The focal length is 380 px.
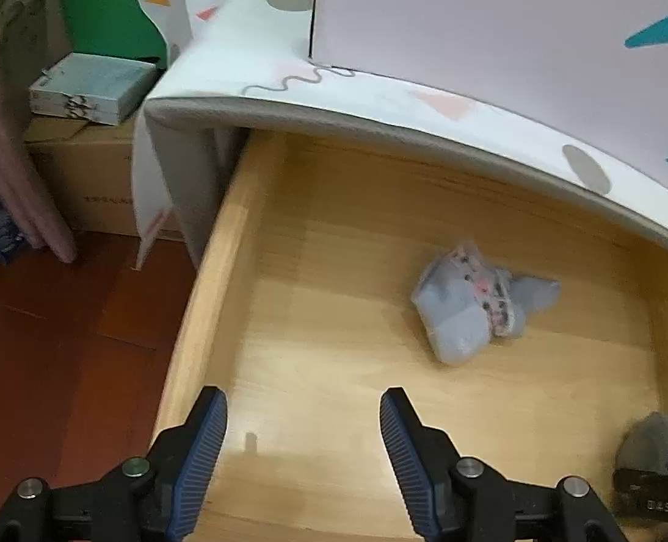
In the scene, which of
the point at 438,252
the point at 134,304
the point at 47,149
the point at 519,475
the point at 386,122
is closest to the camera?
the point at 386,122

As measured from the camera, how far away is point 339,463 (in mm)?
202

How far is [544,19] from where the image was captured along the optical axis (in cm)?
11.2

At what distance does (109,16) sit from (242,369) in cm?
57.8

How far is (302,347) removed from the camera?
0.233 metres

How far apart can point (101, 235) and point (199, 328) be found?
23.09 inches

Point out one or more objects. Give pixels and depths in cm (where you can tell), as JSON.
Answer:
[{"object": "cardboard box", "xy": [88, 166], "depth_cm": 44.3}, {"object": "pink patterned band", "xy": [483, 287]}, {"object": "wooden drawer", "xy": [210, 288], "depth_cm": 16.6}]

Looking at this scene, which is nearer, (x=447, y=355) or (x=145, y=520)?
(x=145, y=520)

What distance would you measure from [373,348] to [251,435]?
0.313 ft

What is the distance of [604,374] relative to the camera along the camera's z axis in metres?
0.264

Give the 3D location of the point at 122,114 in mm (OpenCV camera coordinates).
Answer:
(-295, -229, 441)

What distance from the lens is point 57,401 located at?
457 mm

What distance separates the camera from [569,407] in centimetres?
24.4

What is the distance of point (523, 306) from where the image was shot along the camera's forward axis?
0.246 m

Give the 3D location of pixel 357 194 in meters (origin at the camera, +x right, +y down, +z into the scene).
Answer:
(0.019, -0.062, 0.300)

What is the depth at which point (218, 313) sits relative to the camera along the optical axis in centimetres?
16.4

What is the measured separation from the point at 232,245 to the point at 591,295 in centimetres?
32.5

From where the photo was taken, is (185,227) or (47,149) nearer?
(185,227)
